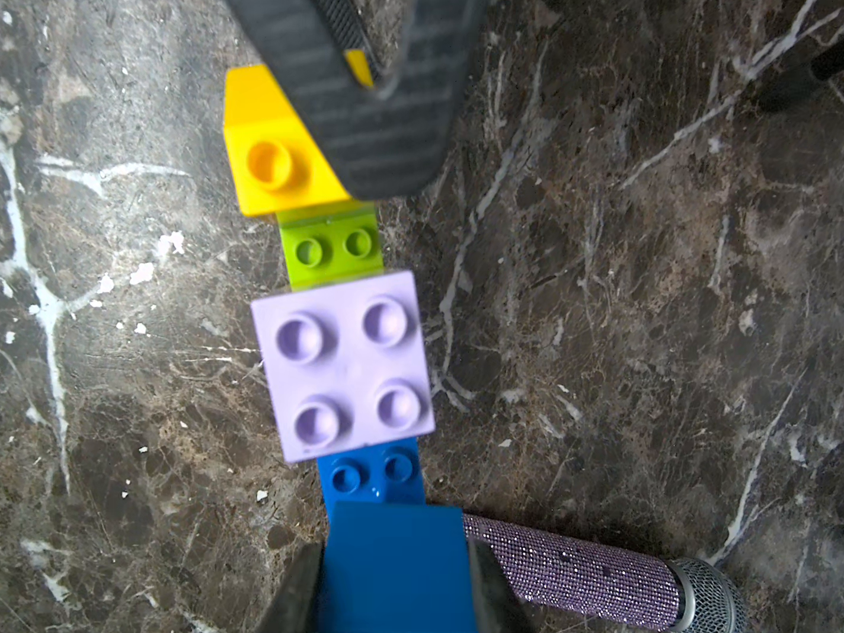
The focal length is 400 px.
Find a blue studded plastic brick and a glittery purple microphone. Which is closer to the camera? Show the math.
Blue studded plastic brick: pixel (374, 475), depth ≈ 9.8 cm
Glittery purple microphone: pixel (588, 578), depth ≈ 24.2 cm
Comparison: 9.8 < 24.2
Closer: blue studded plastic brick
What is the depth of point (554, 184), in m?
0.23
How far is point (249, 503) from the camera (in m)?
0.25
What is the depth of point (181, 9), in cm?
19.5
